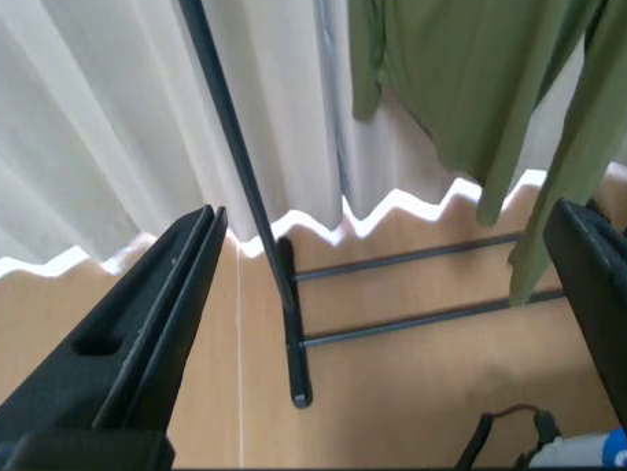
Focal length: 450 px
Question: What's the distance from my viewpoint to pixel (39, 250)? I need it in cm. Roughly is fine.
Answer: 115 cm.

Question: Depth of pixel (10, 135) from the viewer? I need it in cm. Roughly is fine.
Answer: 87 cm.

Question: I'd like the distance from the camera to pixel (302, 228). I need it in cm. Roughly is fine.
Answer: 117 cm.

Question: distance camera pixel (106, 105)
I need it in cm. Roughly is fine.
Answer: 82 cm.

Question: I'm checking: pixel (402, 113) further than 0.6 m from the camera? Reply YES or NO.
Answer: YES.

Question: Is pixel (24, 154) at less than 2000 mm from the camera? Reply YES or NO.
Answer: YES.

